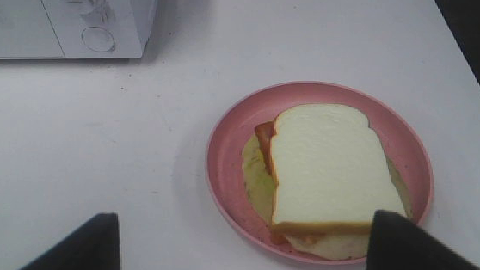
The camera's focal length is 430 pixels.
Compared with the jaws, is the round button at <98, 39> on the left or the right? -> left
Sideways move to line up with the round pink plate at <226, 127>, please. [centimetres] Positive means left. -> 1
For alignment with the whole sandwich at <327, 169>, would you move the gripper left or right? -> right
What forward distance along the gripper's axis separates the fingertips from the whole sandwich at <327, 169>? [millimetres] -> 231
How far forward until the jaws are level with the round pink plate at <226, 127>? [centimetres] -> 31
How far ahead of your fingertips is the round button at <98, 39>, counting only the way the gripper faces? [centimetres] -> 41
